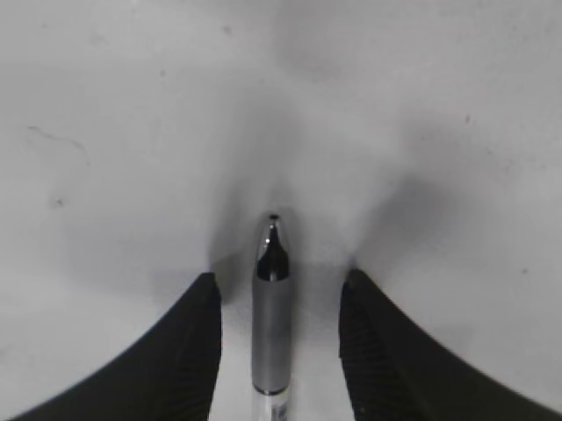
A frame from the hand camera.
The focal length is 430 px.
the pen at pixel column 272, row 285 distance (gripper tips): 9 millimetres
